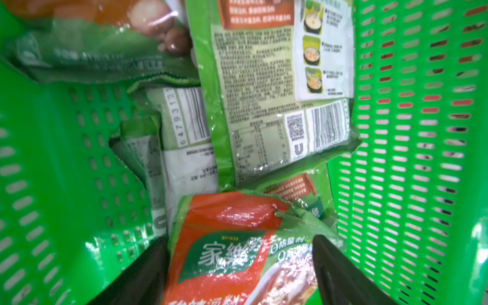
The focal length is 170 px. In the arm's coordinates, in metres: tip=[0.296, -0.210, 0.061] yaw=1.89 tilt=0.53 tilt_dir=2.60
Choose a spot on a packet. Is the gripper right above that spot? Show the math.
Packet: at (241, 239)
Spot straight below the gripper: (241, 245)
Error right in the image ≈ -0.003 m
Error up in the image ≈ 0.008 m
Image right, in the arm's axes = (cos(yaw), sin(yaw)) = (cos(1.89), sin(1.89)) = (-0.314, 0.949)
Image up, in the arm's axes = (-sin(yaw), cos(yaw)) = (-0.949, -0.314)
Move = error right × image right + error up × image up = -0.003 × (-0.314, 0.949) + 0.008 × (-0.949, -0.314) = (-0.007, -0.005) m
New position = tip + move = (0.296, -0.210) + (-0.007, -0.005) = (0.289, -0.215) m
Distance to move = √((-0.007)² + (-0.005)²) = 0.009 m
Lined up (within 0.02 m)? 0.009 < 0.02, so yes
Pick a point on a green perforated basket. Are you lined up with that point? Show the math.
Green perforated basket: at (410, 186)
Spot straight below the gripper: (241, 245)
Error right in the image ≈ 0.125 m
Error up in the image ≈ 0.021 m
Image right, in the arm's axes = (cos(yaw), sin(yaw)) = (cos(1.89), sin(1.89)) = (-0.314, 0.949)
Image up, in the arm's axes = (-sin(yaw), cos(yaw)) = (-0.949, -0.314)
Move = error right × image right + error up × image up = 0.125 × (-0.314, 0.949) + 0.021 × (-0.949, -0.314) = (-0.059, 0.112) m
New position = tip + move = (0.296, -0.210) + (-0.059, 0.112) = (0.237, -0.098) m
Distance to move = √((-0.059)² + 0.112²) = 0.127 m
Lined up (within 0.02 m)? 0.127 ≥ 0.02, so no
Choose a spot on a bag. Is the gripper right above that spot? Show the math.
Bag: at (84, 40)
Spot straight below the gripper: (241, 245)
Error right in the image ≈ -0.065 m
Error up in the image ≈ 0.096 m
Image right, in the arm's axes = (cos(yaw), sin(yaw)) = (cos(1.89), sin(1.89)) = (-0.314, 0.949)
Image up, in the arm's axes = (-sin(yaw), cos(yaw)) = (-0.949, -0.314)
Move = error right × image right + error up × image up = -0.065 × (-0.314, 0.949) + 0.096 × (-0.949, -0.314) = (-0.071, -0.092) m
New position = tip + move = (0.296, -0.210) + (-0.071, -0.092) = (0.225, -0.302) m
Distance to move = √((-0.071)² + (-0.092)²) = 0.116 m
Lined up (within 0.02 m)? 0.116 ≥ 0.02, so no
